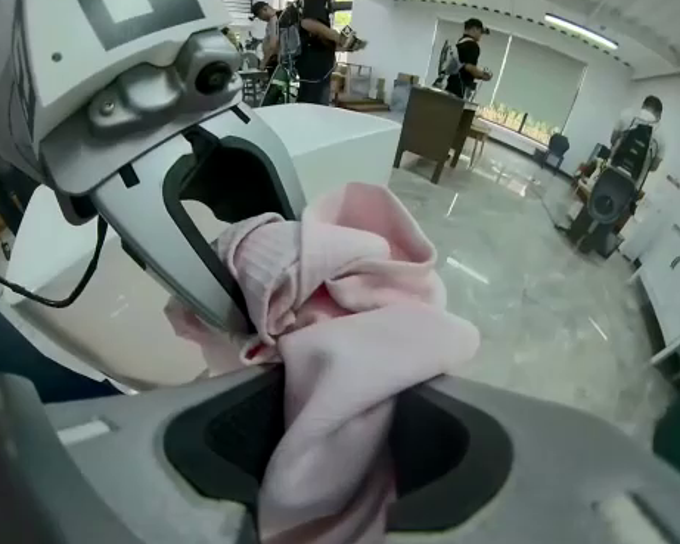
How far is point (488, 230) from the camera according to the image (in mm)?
1421

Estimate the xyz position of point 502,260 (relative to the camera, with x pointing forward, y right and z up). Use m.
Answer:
(1.212, 1.010, 0.060)

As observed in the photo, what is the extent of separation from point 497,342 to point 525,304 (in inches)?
14.33

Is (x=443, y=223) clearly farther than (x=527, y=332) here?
Yes

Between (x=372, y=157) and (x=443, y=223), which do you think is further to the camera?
(x=443, y=223)

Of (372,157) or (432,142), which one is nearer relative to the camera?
(372,157)

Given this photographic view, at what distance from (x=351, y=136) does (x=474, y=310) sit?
2.999ft

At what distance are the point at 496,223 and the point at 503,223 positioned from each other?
0.10 meters

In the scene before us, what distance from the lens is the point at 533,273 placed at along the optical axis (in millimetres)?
1158

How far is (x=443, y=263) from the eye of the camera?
1143 millimetres

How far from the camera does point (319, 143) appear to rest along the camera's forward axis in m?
0.60

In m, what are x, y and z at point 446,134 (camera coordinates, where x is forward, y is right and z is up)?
(1.498, 0.860, 1.087)

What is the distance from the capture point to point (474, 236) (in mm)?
1345

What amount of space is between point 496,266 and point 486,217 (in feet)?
1.94

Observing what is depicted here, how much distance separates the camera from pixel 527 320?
92.2cm

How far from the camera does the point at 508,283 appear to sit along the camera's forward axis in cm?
108.2

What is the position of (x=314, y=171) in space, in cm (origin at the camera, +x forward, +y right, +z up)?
(62.2, -7.5, 29.9)

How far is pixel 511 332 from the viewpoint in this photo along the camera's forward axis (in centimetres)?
87.6

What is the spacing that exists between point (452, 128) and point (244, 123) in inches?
76.20

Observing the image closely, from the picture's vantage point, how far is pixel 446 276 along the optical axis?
3.540 feet

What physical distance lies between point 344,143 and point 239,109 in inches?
25.31
